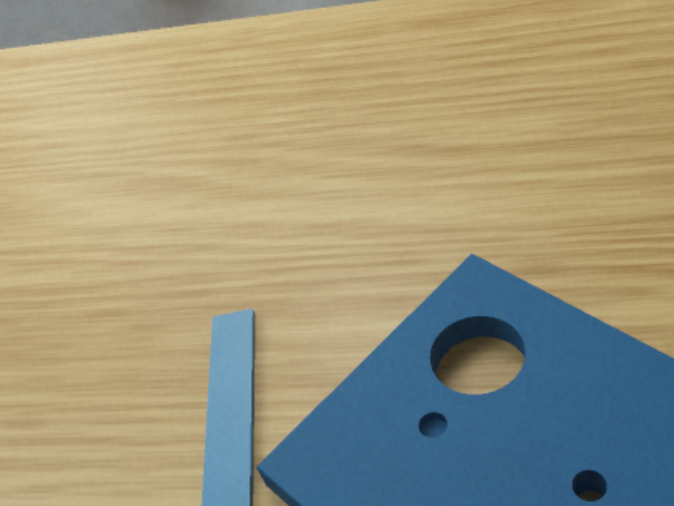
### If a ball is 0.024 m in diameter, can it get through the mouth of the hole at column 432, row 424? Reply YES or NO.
NO

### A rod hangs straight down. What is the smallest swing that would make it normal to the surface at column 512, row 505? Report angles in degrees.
0

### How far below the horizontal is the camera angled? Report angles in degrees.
45

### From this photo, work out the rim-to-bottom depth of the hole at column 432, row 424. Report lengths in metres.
0.005

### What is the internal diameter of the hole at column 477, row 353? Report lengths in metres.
0.043

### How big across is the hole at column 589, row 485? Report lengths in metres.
0.013

